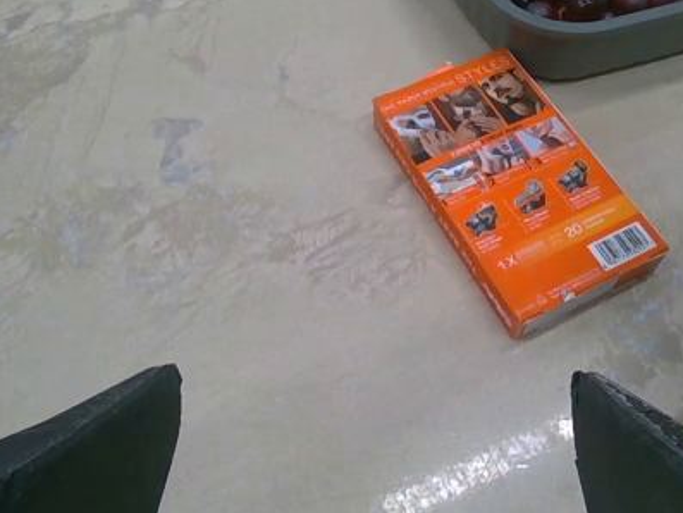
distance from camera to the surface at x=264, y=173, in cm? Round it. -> 43 cm.
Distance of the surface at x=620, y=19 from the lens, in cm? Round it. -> 39 cm.
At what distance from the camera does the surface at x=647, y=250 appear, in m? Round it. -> 0.35 m.
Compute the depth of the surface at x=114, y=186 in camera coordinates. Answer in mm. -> 438 mm.
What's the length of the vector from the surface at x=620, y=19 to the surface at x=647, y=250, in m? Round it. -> 0.14 m.
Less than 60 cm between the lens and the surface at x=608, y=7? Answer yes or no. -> Yes.
